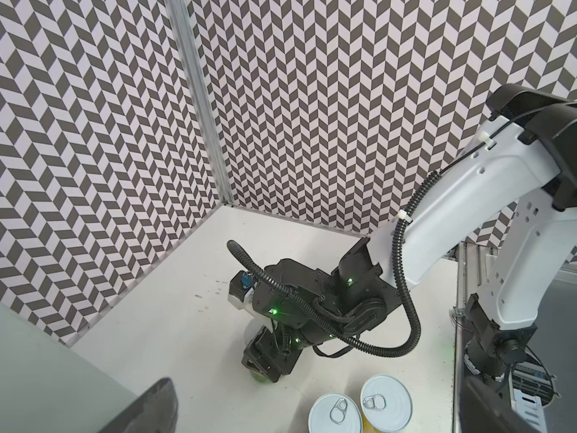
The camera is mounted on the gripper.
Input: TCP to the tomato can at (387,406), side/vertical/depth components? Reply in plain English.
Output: Move the gripper 0.108 m right, 0.307 m down and 0.197 m forward.
